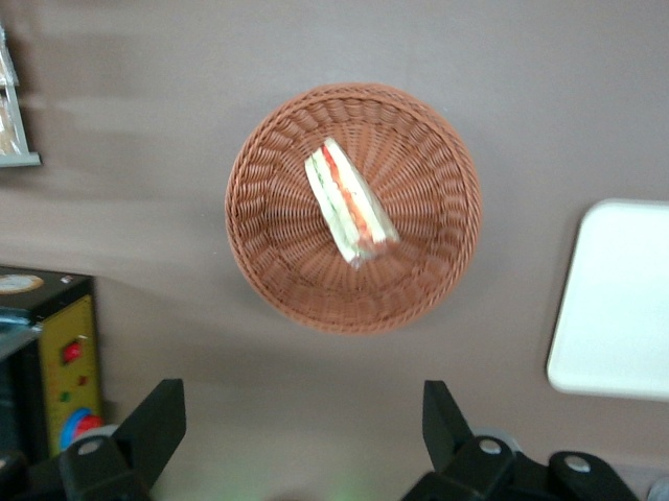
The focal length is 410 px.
fingertips to the basket at (273,262), forward component along the approach axis only? Roughly is fine. -> ~358 mm
